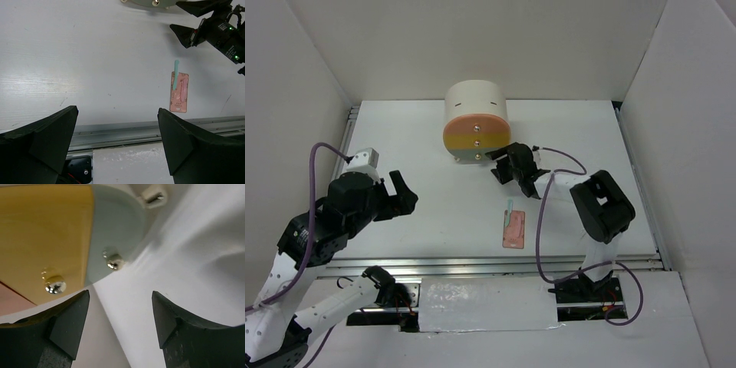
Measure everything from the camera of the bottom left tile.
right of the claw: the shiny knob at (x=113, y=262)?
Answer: no
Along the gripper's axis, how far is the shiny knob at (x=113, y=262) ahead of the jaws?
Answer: 5.4 cm
